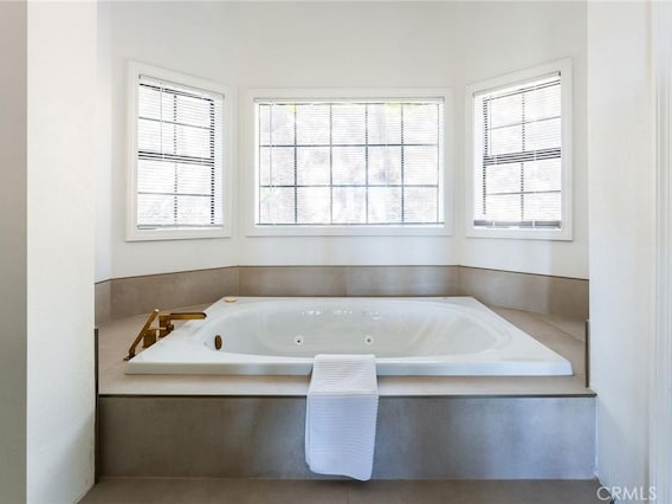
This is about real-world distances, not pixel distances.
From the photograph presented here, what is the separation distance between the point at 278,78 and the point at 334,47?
48 cm

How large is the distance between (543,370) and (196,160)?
2487 millimetres

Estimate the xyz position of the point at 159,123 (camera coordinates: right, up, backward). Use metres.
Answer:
(-1.18, 0.86, -2.47)

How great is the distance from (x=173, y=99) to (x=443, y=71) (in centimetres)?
195

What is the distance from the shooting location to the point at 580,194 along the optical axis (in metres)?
2.14

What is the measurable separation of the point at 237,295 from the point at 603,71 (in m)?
2.50

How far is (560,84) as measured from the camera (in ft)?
7.19

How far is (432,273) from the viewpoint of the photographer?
274cm

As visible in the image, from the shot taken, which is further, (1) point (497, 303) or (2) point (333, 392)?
(1) point (497, 303)

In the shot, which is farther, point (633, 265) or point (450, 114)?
point (450, 114)

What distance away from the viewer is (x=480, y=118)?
2589 mm

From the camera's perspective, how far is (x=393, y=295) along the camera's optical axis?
8.99 ft

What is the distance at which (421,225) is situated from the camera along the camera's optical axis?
2.76m

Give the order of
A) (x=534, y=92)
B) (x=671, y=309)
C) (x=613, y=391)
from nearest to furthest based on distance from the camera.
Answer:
(x=671, y=309)
(x=613, y=391)
(x=534, y=92)

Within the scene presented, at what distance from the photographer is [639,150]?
1025 mm

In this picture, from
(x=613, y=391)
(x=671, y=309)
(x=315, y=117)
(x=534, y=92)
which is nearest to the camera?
(x=671, y=309)

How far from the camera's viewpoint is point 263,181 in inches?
111

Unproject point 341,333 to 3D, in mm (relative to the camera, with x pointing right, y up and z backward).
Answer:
(40, -555, -2464)

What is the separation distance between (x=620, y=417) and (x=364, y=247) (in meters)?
1.88

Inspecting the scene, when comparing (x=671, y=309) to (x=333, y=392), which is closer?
(x=671, y=309)

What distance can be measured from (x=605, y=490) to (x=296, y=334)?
5.74ft

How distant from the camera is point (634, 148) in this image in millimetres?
1042

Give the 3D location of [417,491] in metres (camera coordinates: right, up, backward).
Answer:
(0.27, -0.80, -1.19)
